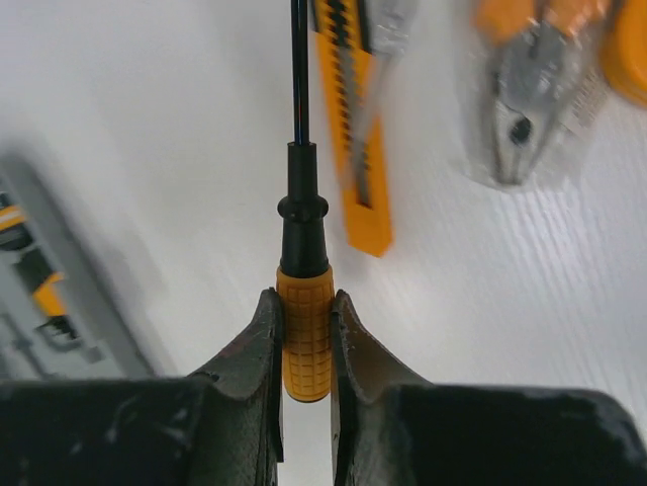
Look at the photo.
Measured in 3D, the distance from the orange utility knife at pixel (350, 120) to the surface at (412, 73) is 3.6 cm.
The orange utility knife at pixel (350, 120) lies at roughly 18.6 cm from the camera.
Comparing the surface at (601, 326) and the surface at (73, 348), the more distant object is the surface at (73, 348).
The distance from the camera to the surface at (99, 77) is 21.6 cm.
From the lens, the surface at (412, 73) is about 18.4 cm away.
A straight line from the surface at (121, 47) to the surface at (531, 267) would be 23.8 cm long.
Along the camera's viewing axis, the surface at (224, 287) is 23.5 cm out.
